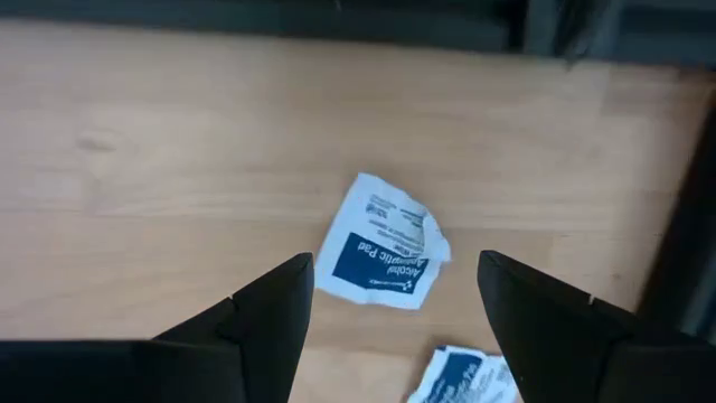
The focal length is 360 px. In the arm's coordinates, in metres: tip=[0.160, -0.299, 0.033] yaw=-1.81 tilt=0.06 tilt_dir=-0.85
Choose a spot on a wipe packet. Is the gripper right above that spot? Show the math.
Wipe packet: at (380, 256)
Spot straight below the gripper: (385, 231)
Offset right in the image ~ -0.002 m
Offset up in the image ~ -0.011 m
Image right, in the arm's axes = (cos(yaw), sin(yaw)) = (cos(-1.81), sin(-1.81)) = (-0.237, -0.972)
Image up, in the arm's axes = (-sin(yaw), cos(yaw)) = (0.972, -0.237)
Move = offset right * image right + offset up * image up = -0.002 * (-0.237, -0.972) + (-0.011) * (0.972, -0.237) = (-0.010, 0.005) m
New position = tip + move = (0.160, -0.299) + (-0.010, 0.005) = (0.150, -0.294) m
Distance to move = sqrt((-0.010)**2 + 0.005**2) = 0.011 m
Lined up (within 0.02 m)? 0.011 < 0.02, so yes
